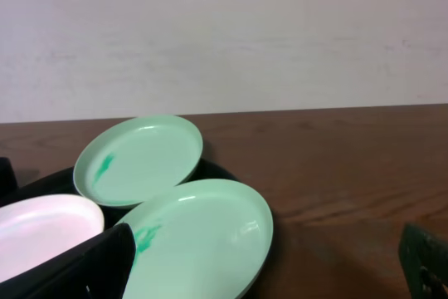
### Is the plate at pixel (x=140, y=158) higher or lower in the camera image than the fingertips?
Higher

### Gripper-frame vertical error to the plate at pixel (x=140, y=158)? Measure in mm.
117 millimetres down

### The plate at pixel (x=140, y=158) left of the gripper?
Yep

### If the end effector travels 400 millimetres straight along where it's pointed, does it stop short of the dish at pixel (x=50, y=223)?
Nope

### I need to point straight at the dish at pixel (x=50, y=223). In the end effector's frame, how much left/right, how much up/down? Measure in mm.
265 millimetres to the left, then 151 millimetres down

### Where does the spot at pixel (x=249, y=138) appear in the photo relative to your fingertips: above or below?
Above

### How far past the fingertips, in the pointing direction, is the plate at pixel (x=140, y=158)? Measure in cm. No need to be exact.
30 centimetres

